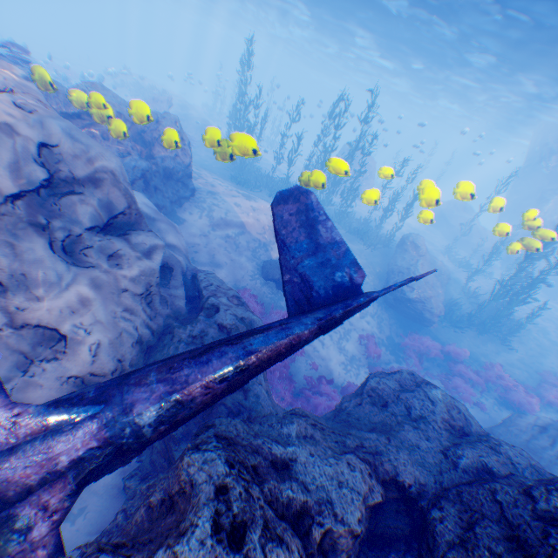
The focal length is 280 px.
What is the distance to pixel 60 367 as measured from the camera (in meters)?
4.47

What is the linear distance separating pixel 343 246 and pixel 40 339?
5441mm

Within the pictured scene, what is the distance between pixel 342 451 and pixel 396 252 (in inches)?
671

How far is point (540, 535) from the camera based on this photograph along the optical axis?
2.46 meters

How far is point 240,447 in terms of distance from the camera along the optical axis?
3322 millimetres

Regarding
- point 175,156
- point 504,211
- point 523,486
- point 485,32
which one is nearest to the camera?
point 523,486

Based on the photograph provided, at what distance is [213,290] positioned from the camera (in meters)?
6.67

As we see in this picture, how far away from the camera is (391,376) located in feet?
20.6

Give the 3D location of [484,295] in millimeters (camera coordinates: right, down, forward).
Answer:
(14604, 1147, 19844)

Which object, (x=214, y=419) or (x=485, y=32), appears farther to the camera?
(x=485, y=32)

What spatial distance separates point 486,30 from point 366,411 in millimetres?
21547

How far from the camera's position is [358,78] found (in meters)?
44.3

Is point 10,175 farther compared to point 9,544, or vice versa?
point 10,175

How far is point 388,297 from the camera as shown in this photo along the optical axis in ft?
51.2

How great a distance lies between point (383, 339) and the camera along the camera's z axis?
561 inches

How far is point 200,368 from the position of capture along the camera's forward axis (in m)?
3.56

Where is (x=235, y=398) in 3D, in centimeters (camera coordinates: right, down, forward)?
(-77, 213, 496)

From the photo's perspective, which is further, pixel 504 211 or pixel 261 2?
pixel 504 211

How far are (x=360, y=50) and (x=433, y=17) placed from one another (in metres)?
15.4

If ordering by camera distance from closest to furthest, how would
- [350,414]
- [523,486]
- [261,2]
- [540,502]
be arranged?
[540,502], [523,486], [350,414], [261,2]

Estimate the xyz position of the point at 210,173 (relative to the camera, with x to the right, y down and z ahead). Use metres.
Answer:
(-4.04, -6.21, 16.48)

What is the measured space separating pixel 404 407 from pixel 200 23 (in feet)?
273

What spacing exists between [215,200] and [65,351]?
10.0 m
